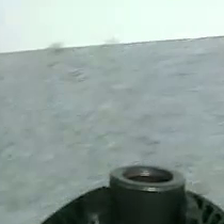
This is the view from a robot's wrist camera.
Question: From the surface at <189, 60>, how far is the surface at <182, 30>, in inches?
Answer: 1.8 inches

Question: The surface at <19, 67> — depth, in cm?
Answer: 48.4 centimetres

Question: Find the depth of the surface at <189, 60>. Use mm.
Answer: 417 millimetres

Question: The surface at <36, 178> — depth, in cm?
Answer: 33.4 centimetres

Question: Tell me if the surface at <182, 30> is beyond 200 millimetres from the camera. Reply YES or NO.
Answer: YES

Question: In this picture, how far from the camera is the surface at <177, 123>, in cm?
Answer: 34.6 centimetres

